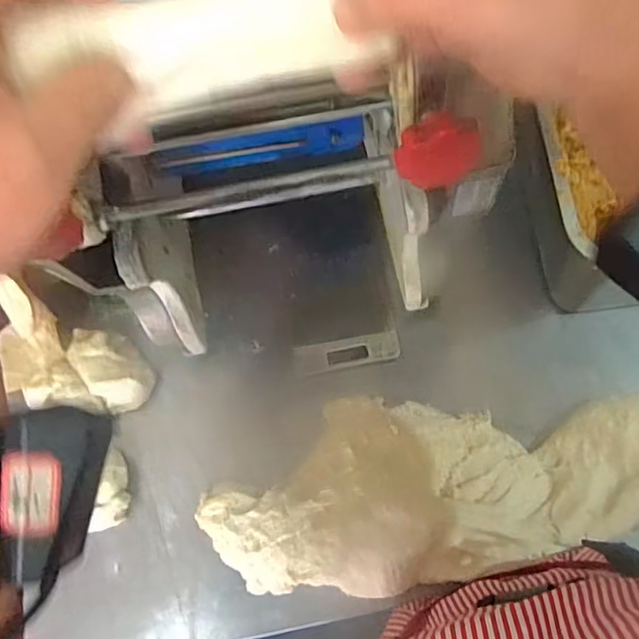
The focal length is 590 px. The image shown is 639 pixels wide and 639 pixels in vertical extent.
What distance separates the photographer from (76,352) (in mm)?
609

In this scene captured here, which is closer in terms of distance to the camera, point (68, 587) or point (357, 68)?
point (357, 68)

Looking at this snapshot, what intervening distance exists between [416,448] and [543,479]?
12.1cm

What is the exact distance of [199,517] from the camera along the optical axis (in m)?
0.537

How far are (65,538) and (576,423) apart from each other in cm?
43.9

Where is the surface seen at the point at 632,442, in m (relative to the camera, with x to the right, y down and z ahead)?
(0.289, 0.113, 0.496)

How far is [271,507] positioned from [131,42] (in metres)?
0.374

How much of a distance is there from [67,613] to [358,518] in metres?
0.275

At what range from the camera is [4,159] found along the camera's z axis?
220mm

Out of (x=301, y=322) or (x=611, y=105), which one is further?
(x=301, y=322)

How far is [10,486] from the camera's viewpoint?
0.766ft

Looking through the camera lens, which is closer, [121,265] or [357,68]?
[357,68]

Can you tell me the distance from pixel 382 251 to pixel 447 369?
5.87 inches

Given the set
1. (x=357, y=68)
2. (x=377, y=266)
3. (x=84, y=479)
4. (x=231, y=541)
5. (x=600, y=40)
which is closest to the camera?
(x=600, y=40)

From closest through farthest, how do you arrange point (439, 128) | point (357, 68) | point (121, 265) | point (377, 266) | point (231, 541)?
point (357, 68)
point (439, 128)
point (121, 265)
point (231, 541)
point (377, 266)

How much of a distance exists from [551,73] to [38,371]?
53.9 centimetres

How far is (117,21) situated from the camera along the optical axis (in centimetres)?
25.2

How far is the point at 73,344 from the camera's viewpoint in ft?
2.026

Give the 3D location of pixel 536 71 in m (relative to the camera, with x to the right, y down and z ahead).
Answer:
(0.083, -0.091, 0.227)

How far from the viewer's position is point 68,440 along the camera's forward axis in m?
0.236

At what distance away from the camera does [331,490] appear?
1.686 ft

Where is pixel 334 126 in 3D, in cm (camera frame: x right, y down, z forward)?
(1.8, -15.6, 52.4)

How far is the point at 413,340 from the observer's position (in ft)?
2.194
